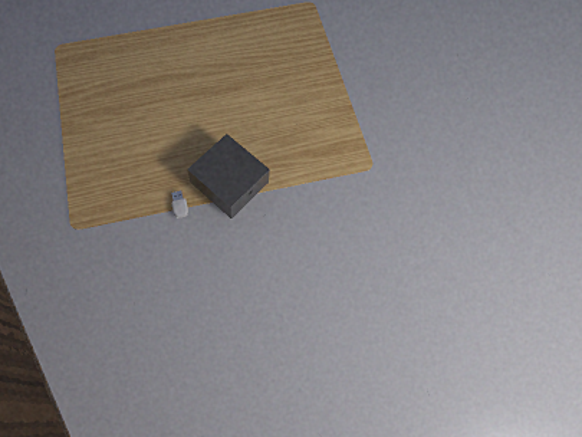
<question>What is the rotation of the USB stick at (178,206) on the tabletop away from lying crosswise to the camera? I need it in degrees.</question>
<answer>roughly 74 deg</answer>
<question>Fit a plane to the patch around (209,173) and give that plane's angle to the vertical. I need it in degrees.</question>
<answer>roughly 90 deg</answer>
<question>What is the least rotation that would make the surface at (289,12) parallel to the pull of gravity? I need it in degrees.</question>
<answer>roughly 89 deg</answer>
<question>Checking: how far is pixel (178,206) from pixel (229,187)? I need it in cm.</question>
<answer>roughly 6.6 cm</answer>
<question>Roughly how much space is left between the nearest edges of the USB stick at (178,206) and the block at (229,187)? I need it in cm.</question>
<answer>roughly 1.6 cm</answer>
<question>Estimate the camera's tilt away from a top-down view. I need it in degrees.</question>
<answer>roughly 22 deg</answer>
